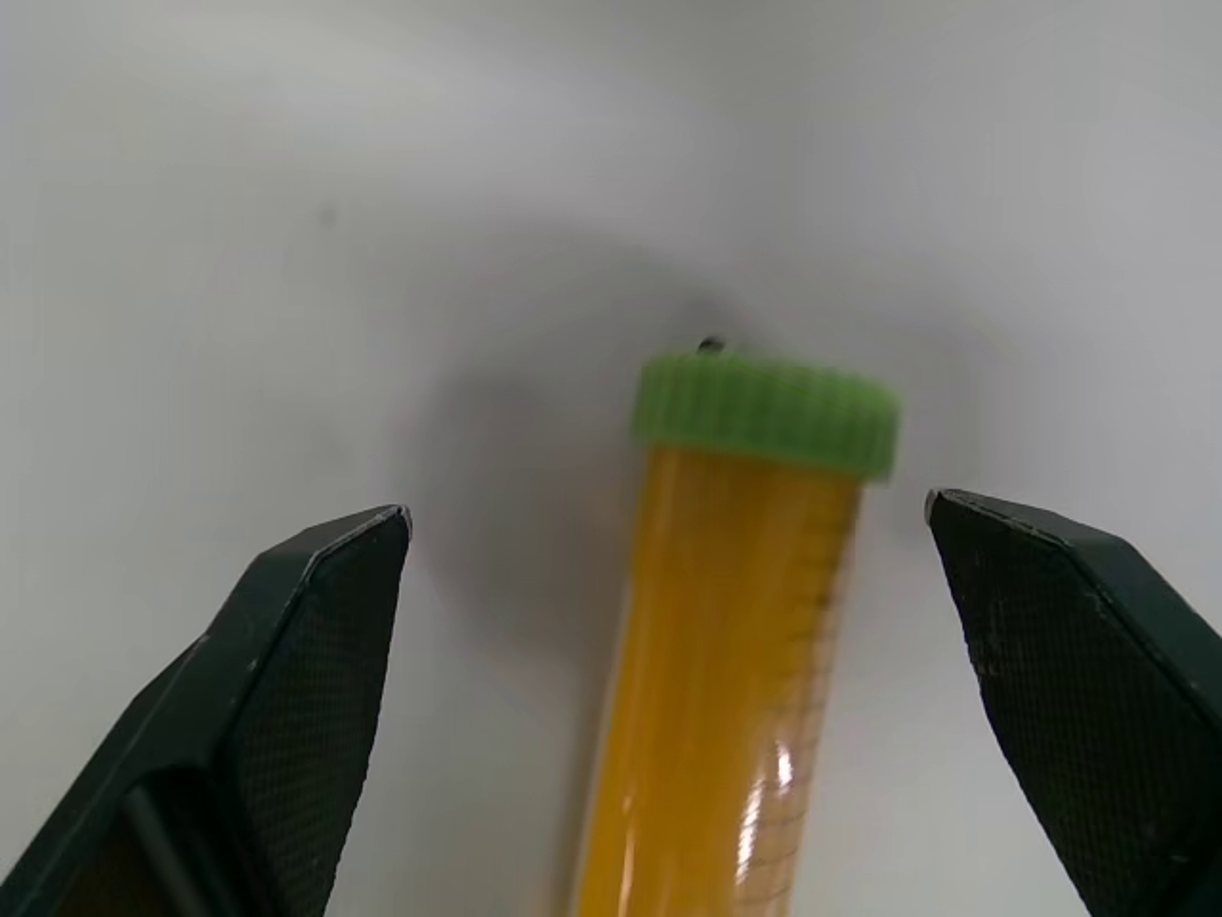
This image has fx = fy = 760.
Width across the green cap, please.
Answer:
12 mm
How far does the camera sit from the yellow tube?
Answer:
96 mm
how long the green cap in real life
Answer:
37 mm
